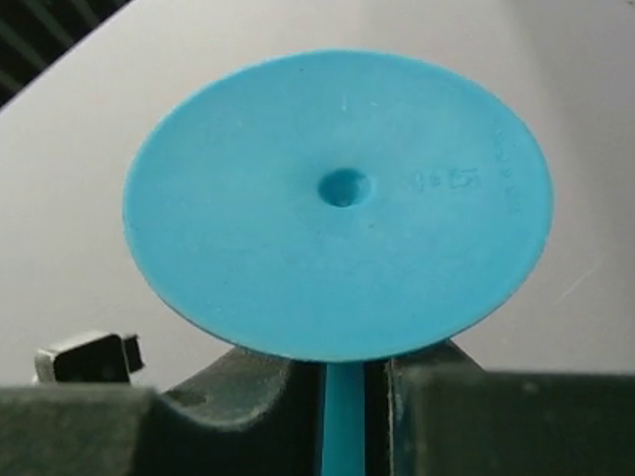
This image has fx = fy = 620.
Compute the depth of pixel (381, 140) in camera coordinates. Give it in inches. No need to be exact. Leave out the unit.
5
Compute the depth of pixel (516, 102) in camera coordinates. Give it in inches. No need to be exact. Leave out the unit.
29
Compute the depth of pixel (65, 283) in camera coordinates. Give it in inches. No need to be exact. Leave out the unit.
28
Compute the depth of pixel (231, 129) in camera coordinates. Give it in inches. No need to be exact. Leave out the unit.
5
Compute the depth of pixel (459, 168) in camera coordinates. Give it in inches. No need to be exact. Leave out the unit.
4
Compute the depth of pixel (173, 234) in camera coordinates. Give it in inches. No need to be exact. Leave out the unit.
4
